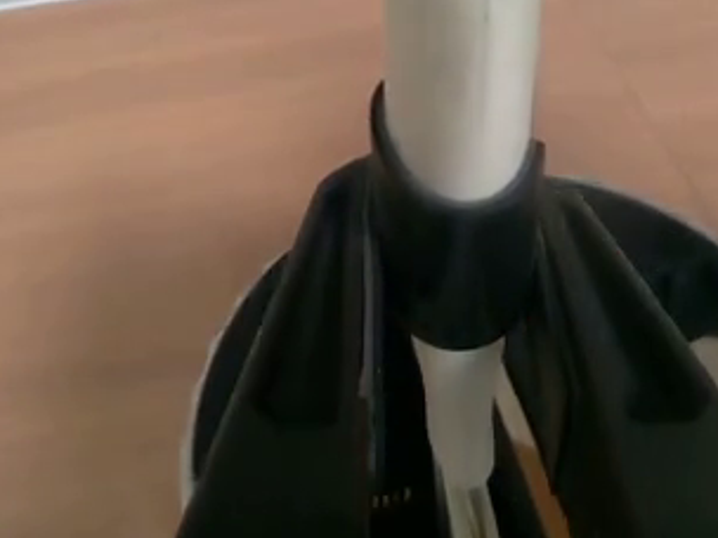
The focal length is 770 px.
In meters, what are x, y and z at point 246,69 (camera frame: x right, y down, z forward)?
(-0.080, -0.145, 0.547)

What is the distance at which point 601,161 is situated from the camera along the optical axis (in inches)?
18.67

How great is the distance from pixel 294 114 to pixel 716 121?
0.283 meters

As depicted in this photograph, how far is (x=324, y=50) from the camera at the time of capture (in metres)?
0.558

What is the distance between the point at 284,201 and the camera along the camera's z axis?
470mm

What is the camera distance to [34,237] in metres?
0.458

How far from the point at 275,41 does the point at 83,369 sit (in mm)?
287

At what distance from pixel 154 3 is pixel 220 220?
23.9 centimetres

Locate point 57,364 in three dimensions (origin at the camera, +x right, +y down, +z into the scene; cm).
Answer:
(-15.7, 4.9, 40.7)

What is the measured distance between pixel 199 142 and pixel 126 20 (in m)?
0.156

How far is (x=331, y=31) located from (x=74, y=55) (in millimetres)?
191

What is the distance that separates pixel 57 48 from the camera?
22.29 inches

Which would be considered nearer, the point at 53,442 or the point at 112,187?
the point at 53,442

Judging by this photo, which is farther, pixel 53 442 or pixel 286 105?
pixel 286 105

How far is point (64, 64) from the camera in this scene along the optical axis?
55.5 cm

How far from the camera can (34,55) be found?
1.839 feet

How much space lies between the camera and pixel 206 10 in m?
0.593

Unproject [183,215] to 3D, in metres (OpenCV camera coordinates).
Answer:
(-0.106, -0.033, 0.466)

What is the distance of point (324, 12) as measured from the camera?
0.588 metres

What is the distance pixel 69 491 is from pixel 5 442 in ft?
0.147
